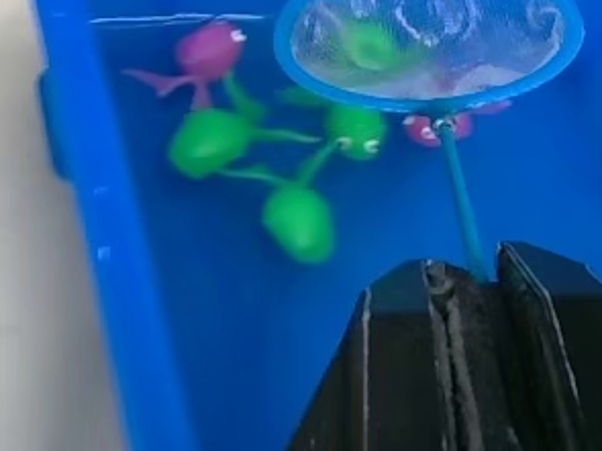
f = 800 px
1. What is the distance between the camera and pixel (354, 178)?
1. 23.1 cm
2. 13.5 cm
1
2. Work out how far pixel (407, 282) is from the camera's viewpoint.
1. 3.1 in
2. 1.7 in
1
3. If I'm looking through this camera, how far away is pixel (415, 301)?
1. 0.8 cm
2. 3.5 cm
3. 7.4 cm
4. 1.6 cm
3
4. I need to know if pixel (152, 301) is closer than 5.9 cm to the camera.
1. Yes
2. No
2
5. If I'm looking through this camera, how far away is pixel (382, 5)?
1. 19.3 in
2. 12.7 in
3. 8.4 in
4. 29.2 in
3
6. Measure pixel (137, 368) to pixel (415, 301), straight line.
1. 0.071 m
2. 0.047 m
1
